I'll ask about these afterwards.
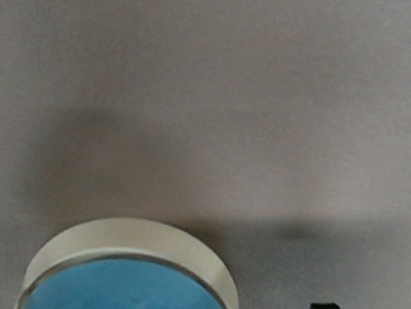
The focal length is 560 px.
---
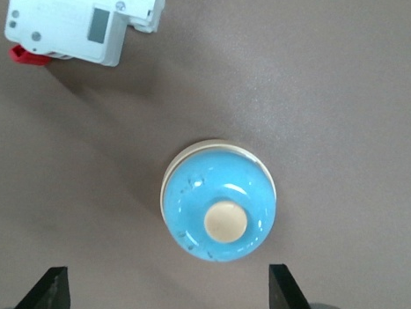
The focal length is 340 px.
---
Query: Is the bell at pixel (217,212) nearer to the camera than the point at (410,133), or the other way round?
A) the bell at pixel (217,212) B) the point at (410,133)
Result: A) the bell at pixel (217,212)
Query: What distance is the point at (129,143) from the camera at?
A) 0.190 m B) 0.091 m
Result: A) 0.190 m
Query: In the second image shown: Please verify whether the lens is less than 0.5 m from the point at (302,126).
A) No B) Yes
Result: B) Yes
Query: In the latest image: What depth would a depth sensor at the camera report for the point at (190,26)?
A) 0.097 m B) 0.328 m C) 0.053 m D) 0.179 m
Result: D) 0.179 m
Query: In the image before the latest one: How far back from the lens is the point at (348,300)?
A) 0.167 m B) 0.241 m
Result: A) 0.167 m
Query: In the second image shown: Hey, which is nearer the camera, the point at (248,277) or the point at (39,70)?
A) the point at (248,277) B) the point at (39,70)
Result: B) the point at (39,70)
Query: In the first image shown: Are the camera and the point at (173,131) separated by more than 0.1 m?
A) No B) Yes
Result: B) Yes
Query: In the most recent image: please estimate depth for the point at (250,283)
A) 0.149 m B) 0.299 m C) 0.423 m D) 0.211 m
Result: D) 0.211 m
